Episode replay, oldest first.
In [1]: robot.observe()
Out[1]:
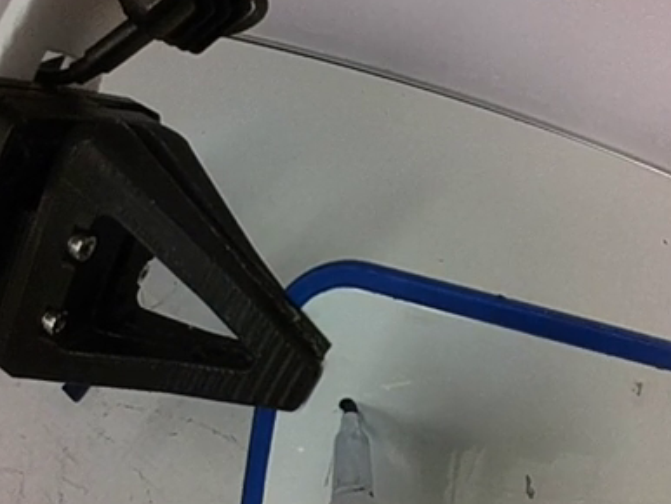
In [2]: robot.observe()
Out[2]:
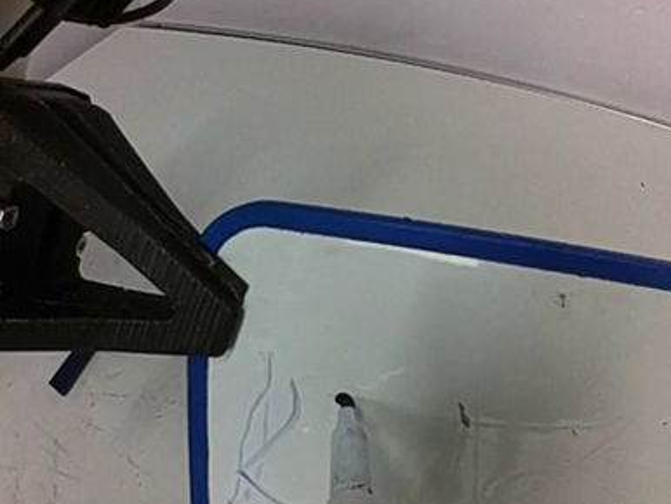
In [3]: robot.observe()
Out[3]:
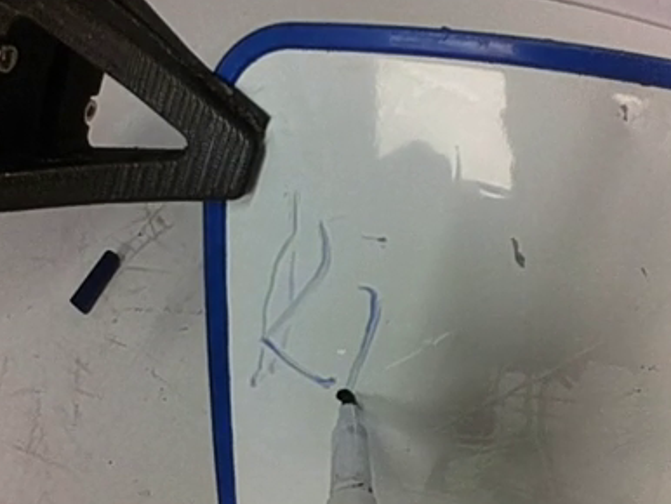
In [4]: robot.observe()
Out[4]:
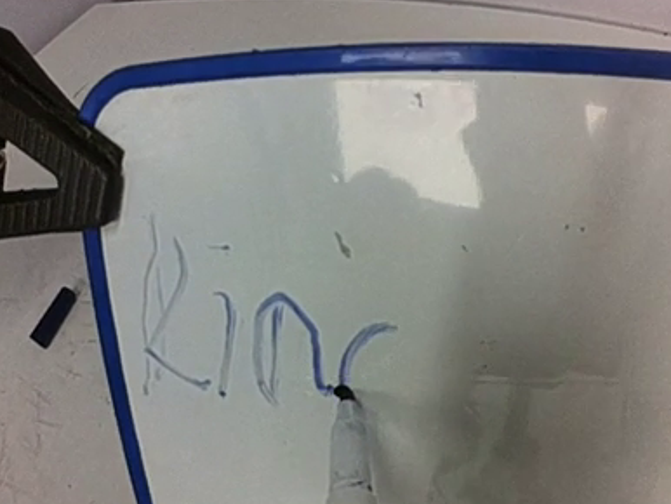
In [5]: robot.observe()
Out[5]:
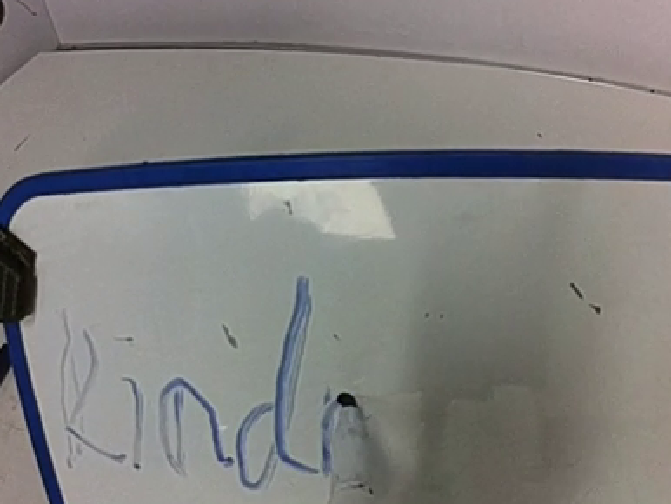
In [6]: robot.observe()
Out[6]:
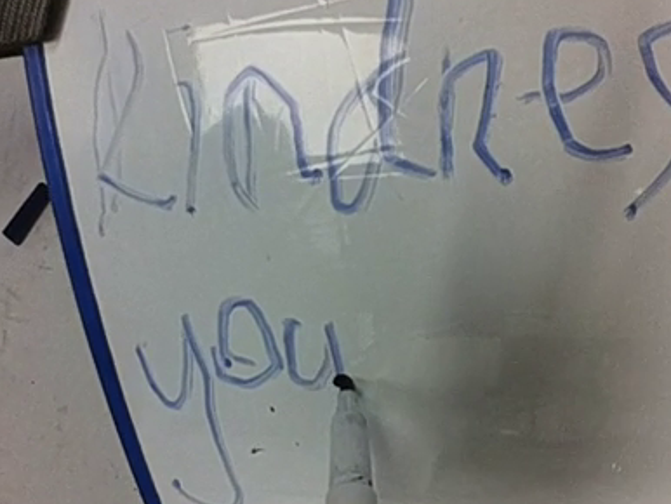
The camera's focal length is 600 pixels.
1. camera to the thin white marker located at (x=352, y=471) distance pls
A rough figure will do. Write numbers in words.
one hundred thirteen millimetres
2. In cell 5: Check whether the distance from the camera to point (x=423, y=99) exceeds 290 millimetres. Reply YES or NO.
YES
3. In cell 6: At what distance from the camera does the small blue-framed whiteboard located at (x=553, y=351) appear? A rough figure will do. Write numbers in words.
one hundred twenty-six millimetres
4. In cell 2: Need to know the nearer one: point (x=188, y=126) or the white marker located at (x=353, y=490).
the white marker located at (x=353, y=490)
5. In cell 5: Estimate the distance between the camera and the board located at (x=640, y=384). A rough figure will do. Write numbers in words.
one hundred thirty-five millimetres
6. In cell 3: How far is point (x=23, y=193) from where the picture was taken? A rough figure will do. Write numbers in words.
one hundred twenty-seven millimetres
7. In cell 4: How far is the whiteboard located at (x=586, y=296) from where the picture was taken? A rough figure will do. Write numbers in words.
one hundred twenty-five millimetres
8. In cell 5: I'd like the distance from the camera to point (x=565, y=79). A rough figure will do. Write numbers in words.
five hundred eleven millimetres
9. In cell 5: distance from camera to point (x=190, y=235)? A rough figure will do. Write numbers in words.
one hundred forty-one millimetres
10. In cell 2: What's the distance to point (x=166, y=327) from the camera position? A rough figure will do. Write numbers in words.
one hundred forty-one millimetres
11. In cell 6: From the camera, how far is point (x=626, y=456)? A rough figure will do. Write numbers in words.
one hundred thirty-one millimetres
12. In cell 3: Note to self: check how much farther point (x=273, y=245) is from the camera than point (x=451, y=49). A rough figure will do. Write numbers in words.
twenty-four millimetres
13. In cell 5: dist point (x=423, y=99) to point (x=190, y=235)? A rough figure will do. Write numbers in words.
four hundred one millimetres
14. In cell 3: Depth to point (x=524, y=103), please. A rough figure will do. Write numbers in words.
one hundred eleven millimetres
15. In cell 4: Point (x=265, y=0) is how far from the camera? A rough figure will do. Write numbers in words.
six hundred eleven millimetres
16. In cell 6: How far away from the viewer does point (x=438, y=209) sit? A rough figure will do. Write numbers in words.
one hundred twenty millimetres
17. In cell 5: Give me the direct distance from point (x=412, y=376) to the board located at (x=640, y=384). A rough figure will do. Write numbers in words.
fifty-nine millimetres
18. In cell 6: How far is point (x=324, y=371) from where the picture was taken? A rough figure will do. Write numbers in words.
one hundred thirty-eight millimetres
